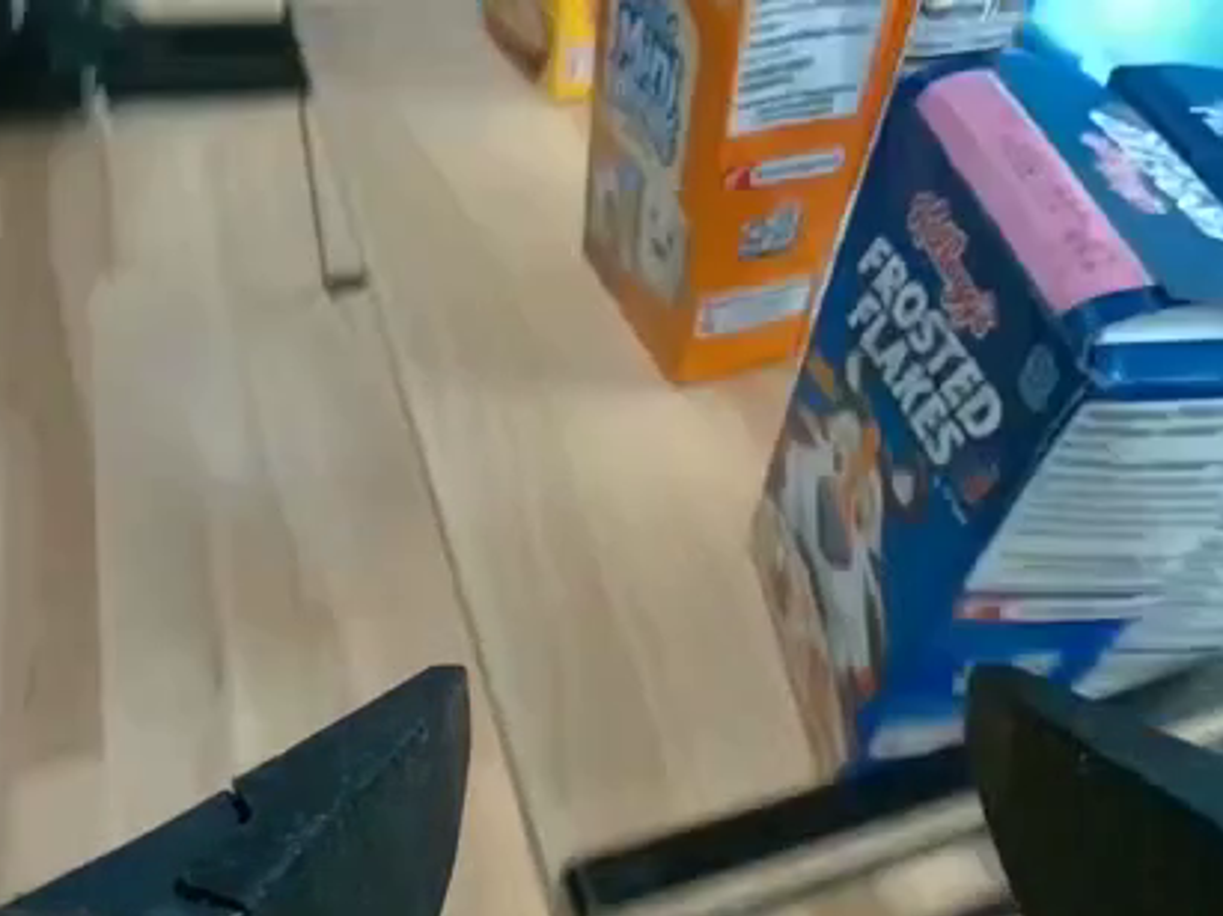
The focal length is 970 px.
Based on this photo, what's the distance between the orange box near x=742, y=84 and the blue box near x=1072, y=373?
=> ~12.8 centimetres
Of the orange box near x=742, y=84 and the blue box near x=1072, y=373, which sits deeper in the scene?
=> The orange box
Quick check: width of the blue box near x=1072, y=373?
=> ~7.7 centimetres
